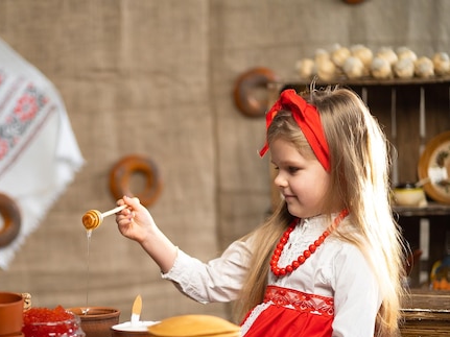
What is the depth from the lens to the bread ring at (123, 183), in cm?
335.6
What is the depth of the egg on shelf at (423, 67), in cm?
294.2
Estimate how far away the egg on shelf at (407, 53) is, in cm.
296.6
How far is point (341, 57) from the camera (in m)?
2.993
